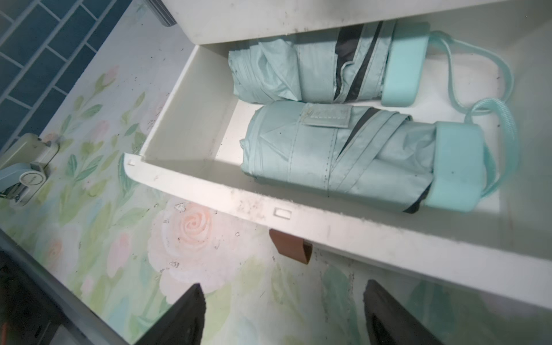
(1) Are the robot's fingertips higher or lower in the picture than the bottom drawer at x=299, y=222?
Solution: lower
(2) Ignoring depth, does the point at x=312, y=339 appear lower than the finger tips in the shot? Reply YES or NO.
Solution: YES
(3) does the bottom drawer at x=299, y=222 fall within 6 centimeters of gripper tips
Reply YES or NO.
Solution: YES
